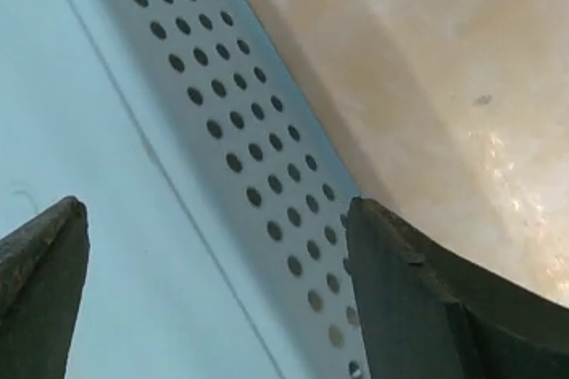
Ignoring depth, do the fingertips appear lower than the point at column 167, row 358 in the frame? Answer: no
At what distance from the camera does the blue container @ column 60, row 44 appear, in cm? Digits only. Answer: 24.4
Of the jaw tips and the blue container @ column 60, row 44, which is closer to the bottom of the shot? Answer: the jaw tips
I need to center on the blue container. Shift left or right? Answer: left
